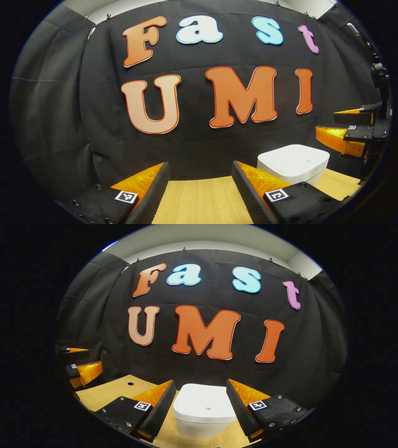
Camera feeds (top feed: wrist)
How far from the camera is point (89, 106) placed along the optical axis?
485mm

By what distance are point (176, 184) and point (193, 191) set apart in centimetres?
10.1

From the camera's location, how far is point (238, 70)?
1.708ft

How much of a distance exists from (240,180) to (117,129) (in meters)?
0.610

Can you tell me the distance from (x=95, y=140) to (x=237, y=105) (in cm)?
73.0

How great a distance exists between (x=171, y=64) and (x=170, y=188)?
2.129 ft

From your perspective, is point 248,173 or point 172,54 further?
point 172,54

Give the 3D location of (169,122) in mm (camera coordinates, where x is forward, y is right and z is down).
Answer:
(537, -127, 51)

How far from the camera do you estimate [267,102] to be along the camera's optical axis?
1.750 ft

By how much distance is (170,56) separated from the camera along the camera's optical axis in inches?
20.28

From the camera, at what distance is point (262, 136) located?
21.97 inches

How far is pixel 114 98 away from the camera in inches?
20.89

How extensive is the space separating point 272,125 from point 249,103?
18.2 cm

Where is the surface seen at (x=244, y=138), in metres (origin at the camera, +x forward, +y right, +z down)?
(0.557, 0.213, 0.143)

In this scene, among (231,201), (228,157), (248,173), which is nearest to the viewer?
(248,173)

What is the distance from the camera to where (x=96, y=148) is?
0.489 meters

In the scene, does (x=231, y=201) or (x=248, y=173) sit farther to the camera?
(x=231, y=201)

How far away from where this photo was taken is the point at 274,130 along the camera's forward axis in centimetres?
55.5

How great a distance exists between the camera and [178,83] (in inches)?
20.64

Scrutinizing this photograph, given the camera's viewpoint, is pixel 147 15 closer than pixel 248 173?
No

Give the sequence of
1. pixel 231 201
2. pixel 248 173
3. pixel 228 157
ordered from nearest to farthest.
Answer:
pixel 248 173, pixel 231 201, pixel 228 157

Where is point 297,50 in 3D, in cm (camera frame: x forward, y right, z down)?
(47.9, 55.5, -38.4)

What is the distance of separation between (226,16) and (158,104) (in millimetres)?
610
